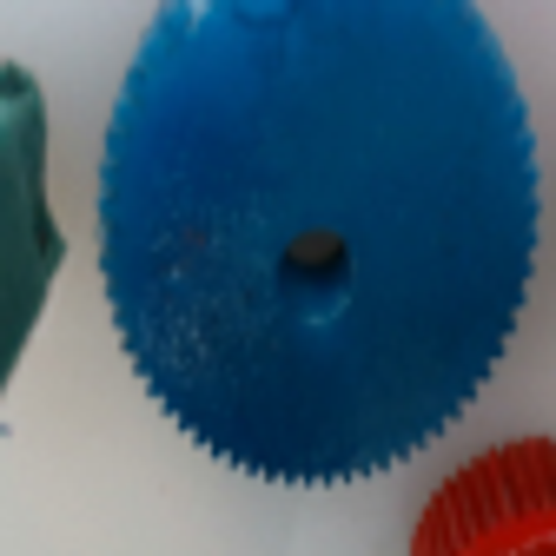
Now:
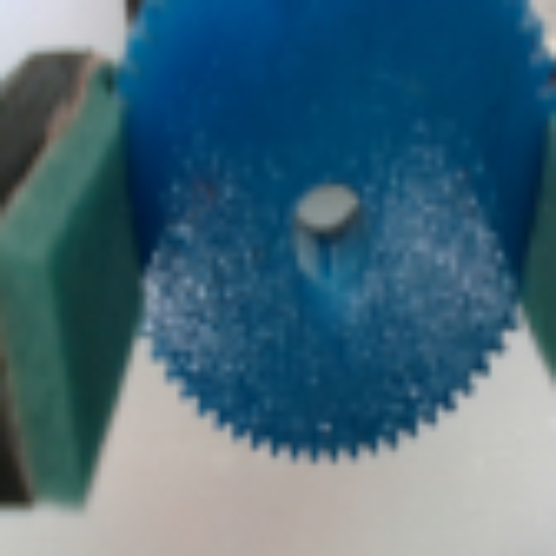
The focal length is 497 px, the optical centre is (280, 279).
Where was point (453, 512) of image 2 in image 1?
out of view
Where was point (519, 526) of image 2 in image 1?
out of view
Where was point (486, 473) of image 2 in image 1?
out of view
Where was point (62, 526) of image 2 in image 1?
out of view
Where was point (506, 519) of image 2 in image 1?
out of view
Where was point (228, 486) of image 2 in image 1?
out of view
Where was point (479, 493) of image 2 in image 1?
out of view
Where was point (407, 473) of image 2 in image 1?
out of view
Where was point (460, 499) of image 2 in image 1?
out of view
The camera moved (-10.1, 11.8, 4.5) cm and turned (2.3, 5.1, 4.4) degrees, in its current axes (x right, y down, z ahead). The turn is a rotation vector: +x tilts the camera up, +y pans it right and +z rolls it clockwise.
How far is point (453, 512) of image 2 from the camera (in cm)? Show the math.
In image 1: out of view, so can't triangulate
Estimated depth ≈ 27.1 cm
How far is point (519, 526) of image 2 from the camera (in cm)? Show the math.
In image 1: out of view, so can't triangulate
Estimated depth ≈ 27.6 cm
